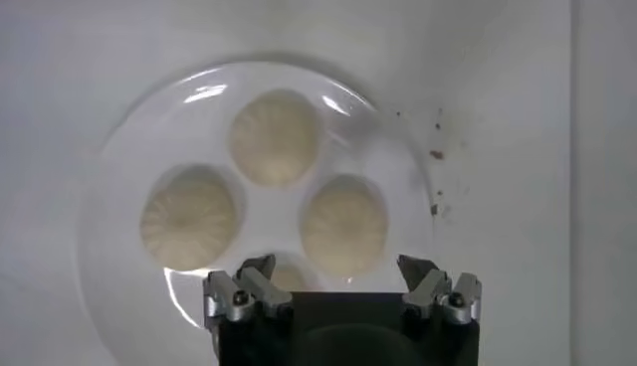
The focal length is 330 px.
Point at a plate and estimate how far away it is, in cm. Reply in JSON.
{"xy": [142, 297], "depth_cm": 29.4}
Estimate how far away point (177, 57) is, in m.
0.301
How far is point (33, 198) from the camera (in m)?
0.289
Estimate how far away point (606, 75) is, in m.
0.332
